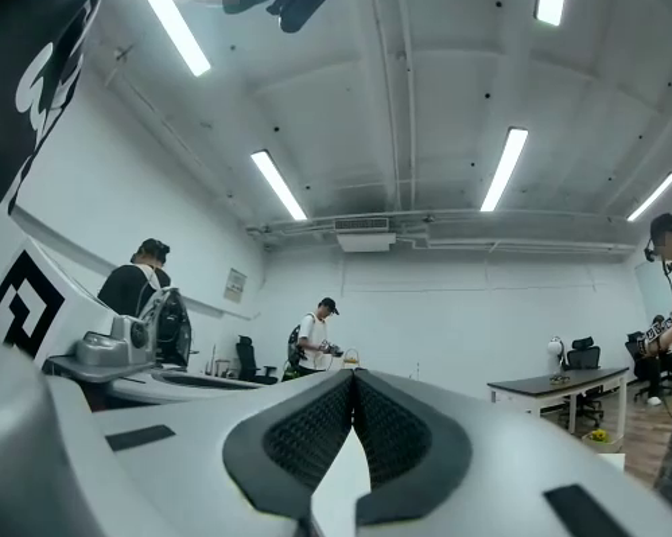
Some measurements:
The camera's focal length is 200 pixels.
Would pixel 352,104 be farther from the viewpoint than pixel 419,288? No
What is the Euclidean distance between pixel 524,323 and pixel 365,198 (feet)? 10.9 feet
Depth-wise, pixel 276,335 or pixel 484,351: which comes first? Pixel 484,351
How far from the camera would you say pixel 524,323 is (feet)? 7.9 feet
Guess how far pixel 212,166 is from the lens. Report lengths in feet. 8.0 feet
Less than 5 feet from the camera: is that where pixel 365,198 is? No
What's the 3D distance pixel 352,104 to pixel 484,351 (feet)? 12.4 feet
